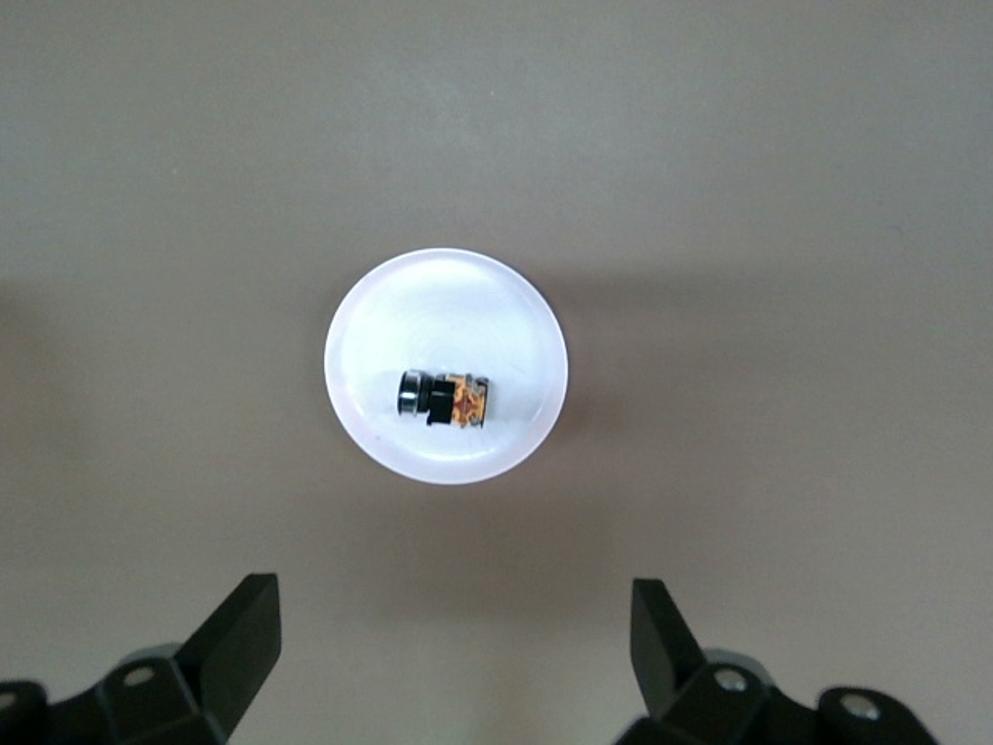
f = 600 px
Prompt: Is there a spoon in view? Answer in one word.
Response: No

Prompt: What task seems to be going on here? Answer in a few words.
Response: Picking or placing a small part

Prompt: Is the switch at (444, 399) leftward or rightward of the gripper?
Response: left

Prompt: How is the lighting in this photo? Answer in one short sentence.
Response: The lighting is fairly soft and dim, with blurry shadows on the surface.

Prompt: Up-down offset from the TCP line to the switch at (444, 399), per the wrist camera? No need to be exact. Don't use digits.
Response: eight millimetres up

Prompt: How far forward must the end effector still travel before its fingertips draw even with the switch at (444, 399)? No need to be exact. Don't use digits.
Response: two hundred eighty-nine millimetres

